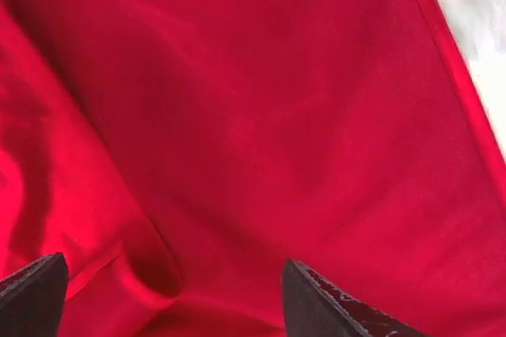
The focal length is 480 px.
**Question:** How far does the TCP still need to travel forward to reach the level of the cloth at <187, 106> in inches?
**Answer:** 4.5 in

